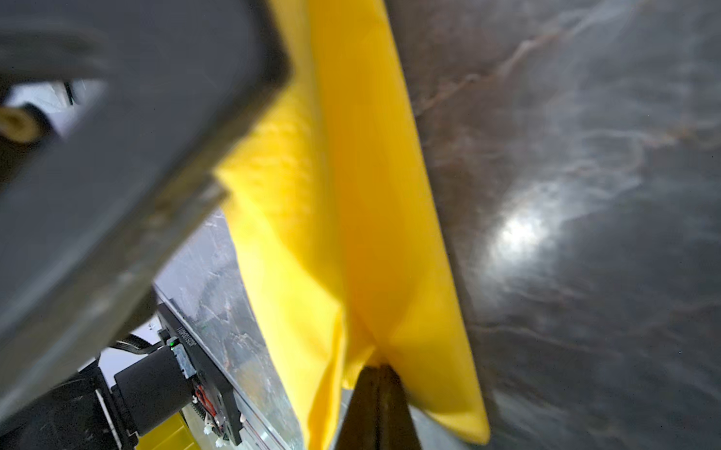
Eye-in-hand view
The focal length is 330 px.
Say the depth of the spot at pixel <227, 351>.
26.5 cm
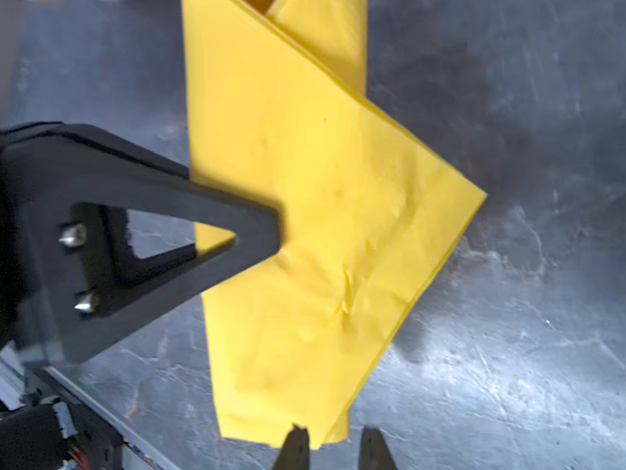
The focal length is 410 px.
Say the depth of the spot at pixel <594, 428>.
15.4 cm
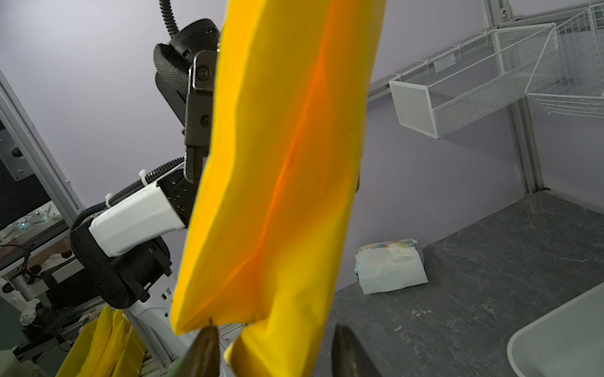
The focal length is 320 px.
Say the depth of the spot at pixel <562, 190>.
82.6 cm
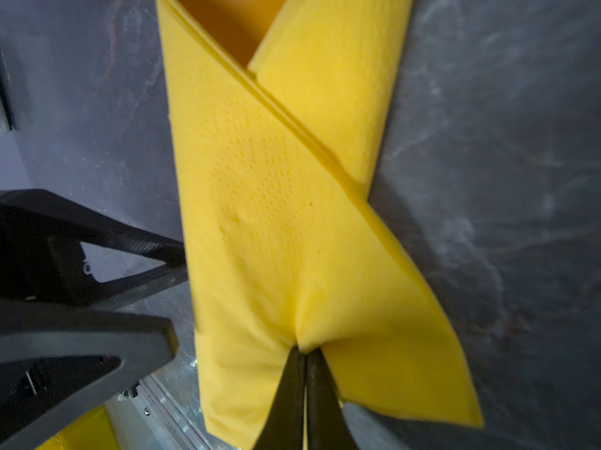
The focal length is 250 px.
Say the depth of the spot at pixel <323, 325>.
7.6 cm
